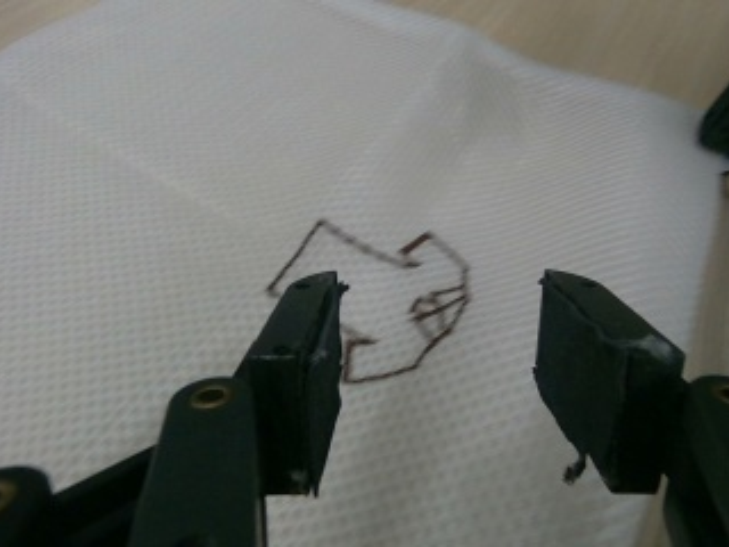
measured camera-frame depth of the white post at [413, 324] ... can't see any white post
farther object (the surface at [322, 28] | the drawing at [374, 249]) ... the surface at [322, 28]
